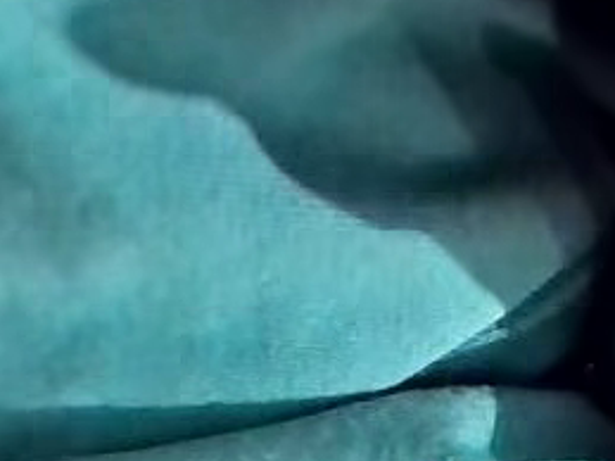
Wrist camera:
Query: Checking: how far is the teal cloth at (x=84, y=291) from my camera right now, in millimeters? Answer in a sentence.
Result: The distance between the camera and the teal cloth at (x=84, y=291) comes out to 76 millimeters.
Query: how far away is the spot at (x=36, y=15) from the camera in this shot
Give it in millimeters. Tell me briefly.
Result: The spot at (x=36, y=15) sits 83 millimeters from the camera.
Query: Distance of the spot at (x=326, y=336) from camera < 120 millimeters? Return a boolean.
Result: True
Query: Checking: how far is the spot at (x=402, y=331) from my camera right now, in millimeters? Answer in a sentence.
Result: The spot at (x=402, y=331) appears at a camera distance of 75 millimeters.
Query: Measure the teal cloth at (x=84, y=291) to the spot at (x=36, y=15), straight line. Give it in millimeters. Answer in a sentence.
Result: The spot at (x=36, y=15) lies at a distance from the teal cloth at (x=84, y=291) of about 28 millimeters.
